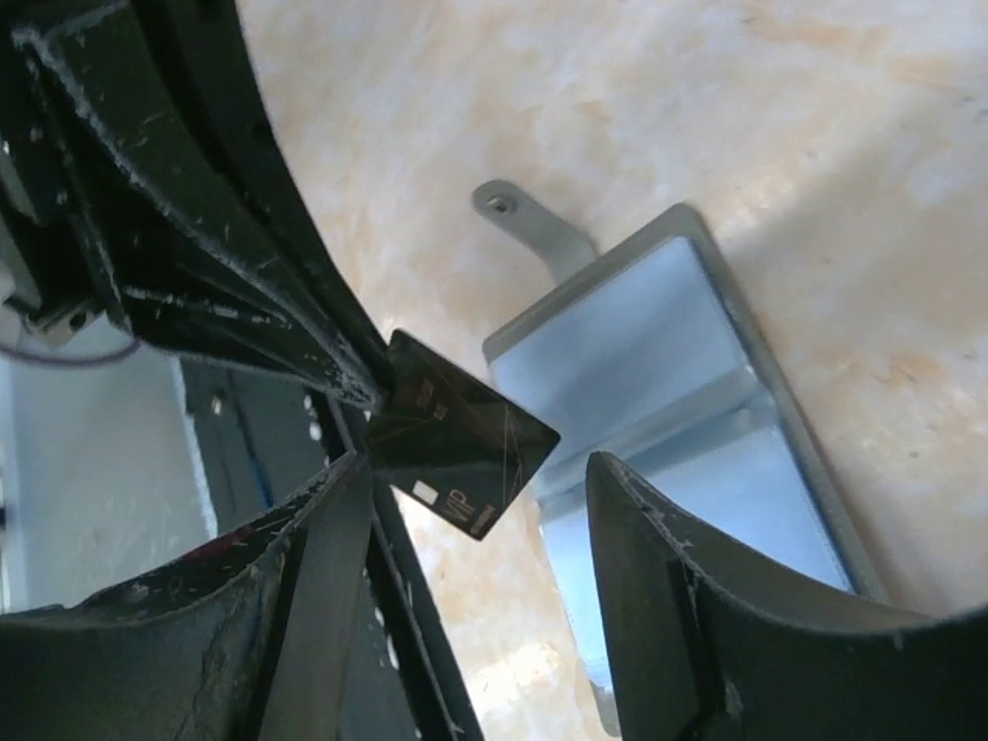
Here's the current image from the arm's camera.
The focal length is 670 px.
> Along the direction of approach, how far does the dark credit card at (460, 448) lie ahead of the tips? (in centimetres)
2.7
